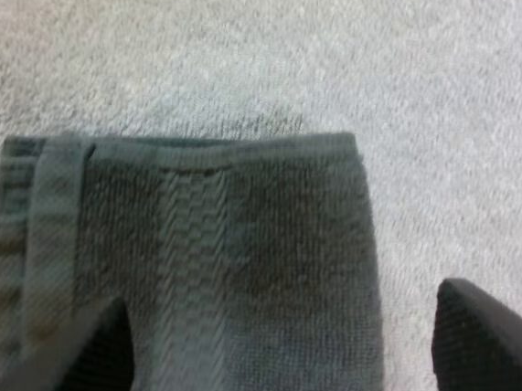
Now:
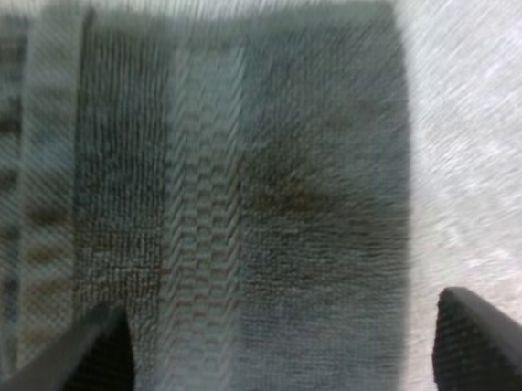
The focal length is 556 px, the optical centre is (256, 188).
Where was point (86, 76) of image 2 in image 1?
[85, 200]
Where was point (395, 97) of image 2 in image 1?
[362, 214]
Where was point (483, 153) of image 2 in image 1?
[447, 250]
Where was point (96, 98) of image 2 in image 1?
[94, 219]
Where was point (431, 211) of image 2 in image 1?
[404, 304]
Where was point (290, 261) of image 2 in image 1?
[273, 364]
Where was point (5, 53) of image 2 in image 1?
[13, 180]
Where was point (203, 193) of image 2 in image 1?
[192, 301]
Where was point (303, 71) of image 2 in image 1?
[278, 195]
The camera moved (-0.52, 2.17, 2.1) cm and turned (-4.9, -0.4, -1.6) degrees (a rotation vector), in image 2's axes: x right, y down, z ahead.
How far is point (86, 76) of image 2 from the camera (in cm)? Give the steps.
Match in image 1: (85, 200)
Lens distortion: small
Without the rotation = (85, 200) rotated by (4.9, 0.4, 1.6) degrees = (89, 148)
Parallax in y = 148 - 76 = 72 px
Pixels from centre = 148 - 188 = -40 px
Depth = (focal length × move down - pixels from centre × move ahead) / parallax = (556 × 2.17 - (-40) × 2.1) / 72 = (1206.52 - (-84)) / 72 = 1290.52 / 72 = 17.9 cm
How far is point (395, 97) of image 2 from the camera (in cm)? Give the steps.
Match in image 1: (362, 214)
Lens distortion: small
Without the rotation = (362, 214) rotated by (4.9, 0.4, 1.6) degrees = (366, 169)
Parallax in y = 169 - 97 = 72 px
Pixels from centre = 169 - 188 = -19 px
Depth = (focal length × move down - pixels from centre × move ahead) / parallax = (556 × 2.17 - (-19) × 2.1) / 72 = (1206.52 - (-39.9)) / 72 = 1246.42 / 72 = 17.3 cm
